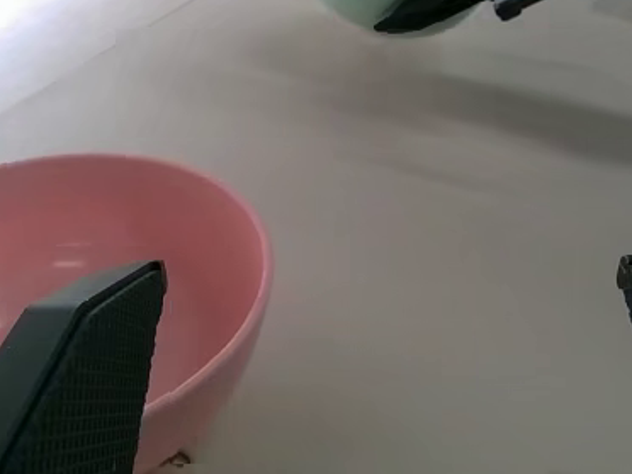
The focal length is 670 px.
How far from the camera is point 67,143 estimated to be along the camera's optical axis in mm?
360

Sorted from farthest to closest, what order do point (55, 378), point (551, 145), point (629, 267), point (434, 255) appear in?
point (551, 145) > point (434, 255) > point (629, 267) > point (55, 378)

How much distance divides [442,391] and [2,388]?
0.589 ft

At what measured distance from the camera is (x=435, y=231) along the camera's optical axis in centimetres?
30.0

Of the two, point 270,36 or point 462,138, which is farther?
point 270,36

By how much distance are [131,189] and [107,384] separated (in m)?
0.175

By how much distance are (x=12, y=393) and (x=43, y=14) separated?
20.31 inches

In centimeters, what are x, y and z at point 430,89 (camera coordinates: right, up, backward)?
(7.1, 9.2, -41.4)

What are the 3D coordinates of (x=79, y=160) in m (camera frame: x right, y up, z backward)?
(-0.086, 0.028, -0.243)

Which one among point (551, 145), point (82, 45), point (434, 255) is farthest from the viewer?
point (82, 45)

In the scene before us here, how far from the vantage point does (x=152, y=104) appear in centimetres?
39.5

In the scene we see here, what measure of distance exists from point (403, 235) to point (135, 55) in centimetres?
25.7

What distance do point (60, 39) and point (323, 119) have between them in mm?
221

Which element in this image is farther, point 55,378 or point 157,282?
point 157,282

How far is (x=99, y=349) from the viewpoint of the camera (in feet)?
0.257

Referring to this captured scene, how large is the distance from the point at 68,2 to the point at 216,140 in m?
0.263

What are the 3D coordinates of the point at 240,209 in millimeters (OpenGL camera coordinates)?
(-24, 9, -214)

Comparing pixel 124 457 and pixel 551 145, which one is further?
pixel 551 145

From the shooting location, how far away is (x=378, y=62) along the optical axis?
44.5 cm

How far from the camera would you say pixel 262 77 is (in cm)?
42.5

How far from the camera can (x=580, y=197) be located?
32.6 cm

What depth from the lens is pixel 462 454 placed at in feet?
0.681

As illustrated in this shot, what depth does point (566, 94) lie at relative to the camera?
16.34 inches
